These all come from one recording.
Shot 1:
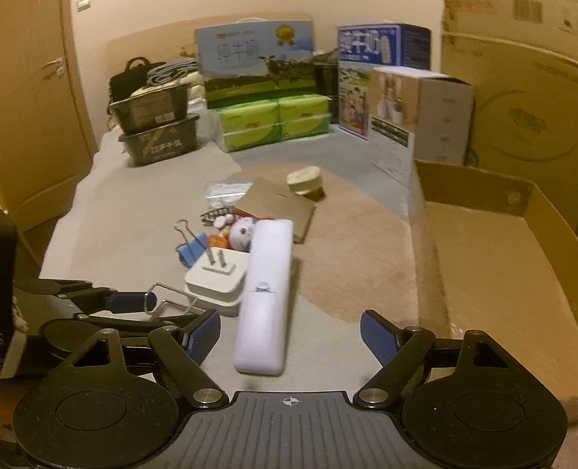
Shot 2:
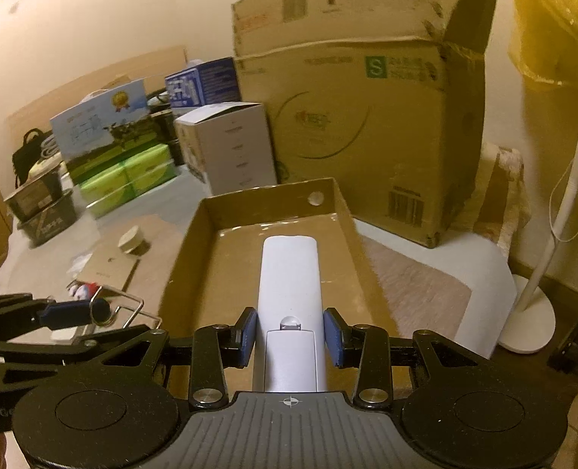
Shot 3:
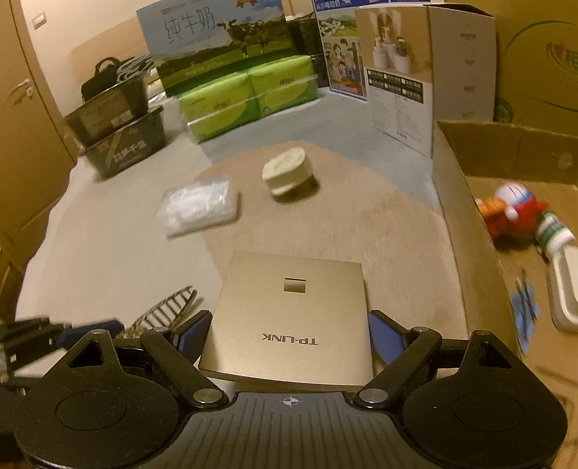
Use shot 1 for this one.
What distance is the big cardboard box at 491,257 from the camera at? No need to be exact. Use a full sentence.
The distance between the lens and the big cardboard box at 491,257 is 28 cm.

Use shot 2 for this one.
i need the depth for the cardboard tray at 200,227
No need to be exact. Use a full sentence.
From where the picture was taken, the cardboard tray at 200,227 is about 40 cm away.

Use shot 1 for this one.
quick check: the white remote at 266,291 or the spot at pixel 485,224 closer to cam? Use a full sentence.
The nearer to the camera, of the white remote at 266,291 and the spot at pixel 485,224, is the white remote at 266,291.

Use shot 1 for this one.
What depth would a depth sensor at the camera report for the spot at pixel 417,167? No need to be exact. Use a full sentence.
In camera coordinates, the spot at pixel 417,167 has a depth of 35 cm.

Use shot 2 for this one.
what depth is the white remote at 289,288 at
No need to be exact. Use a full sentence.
Looking through the camera, the white remote at 289,288 is about 14 cm away.

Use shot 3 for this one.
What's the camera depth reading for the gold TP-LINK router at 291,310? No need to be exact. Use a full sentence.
Along the camera's viewing axis, the gold TP-LINK router at 291,310 is 13 cm out.

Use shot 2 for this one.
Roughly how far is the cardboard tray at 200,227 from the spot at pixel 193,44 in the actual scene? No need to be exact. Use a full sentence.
As the crow flies, the cardboard tray at 200,227 to the spot at pixel 193,44 is 175 cm.

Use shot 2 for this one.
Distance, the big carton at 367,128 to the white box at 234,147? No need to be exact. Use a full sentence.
The segment joining the big carton at 367,128 and the white box at 234,147 has a length of 23 cm.

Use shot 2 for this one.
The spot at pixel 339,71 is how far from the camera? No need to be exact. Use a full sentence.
Looking through the camera, the spot at pixel 339,71 is about 32 cm away.

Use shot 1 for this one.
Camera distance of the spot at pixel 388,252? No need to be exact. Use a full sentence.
From where the picture was taken, the spot at pixel 388,252 is about 30 cm away.

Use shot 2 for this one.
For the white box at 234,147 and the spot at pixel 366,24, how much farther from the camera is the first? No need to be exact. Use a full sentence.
From the viewpoint, the white box at 234,147 is farther than the spot at pixel 366,24 by approximately 20 cm.

